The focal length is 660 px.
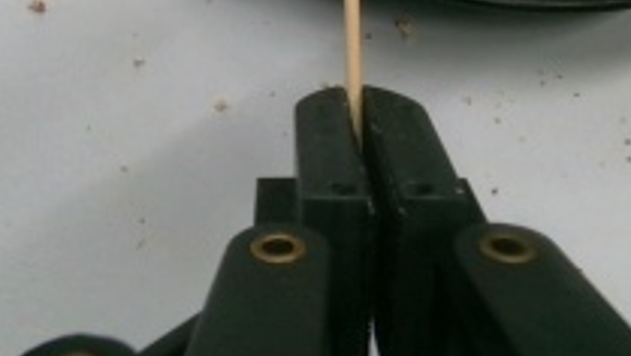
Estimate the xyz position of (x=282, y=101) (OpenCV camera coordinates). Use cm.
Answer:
(-0.8, -1.9, 16.0)

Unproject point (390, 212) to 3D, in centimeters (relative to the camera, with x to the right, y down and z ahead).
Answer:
(0.9, 0.4, 8.0)

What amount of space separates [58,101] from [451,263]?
112 millimetres

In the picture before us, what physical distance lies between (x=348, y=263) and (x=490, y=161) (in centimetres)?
9.0

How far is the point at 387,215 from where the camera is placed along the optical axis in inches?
3.19

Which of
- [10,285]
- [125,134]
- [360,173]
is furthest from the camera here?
[125,134]

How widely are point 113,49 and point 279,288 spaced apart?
0.113m

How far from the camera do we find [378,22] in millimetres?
178

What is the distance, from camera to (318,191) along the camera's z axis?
0.079 meters

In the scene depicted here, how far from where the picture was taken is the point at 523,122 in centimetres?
16.9

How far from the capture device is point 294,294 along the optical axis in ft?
0.215

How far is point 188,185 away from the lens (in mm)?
145

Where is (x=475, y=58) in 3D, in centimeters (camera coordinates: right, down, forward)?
(4.3, -3.2, 17.7)

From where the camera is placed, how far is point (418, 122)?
9.2cm

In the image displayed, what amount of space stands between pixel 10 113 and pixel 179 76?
40 millimetres

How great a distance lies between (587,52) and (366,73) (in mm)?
66

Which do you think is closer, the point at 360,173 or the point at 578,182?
the point at 360,173

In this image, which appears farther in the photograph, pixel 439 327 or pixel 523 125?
pixel 523 125

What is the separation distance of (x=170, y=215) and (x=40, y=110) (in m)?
0.041

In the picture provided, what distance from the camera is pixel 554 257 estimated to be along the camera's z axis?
70 millimetres

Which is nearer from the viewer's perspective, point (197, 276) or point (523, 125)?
point (197, 276)

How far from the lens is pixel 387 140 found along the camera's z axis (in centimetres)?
8.8

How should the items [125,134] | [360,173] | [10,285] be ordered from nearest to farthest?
1. [360,173]
2. [10,285]
3. [125,134]
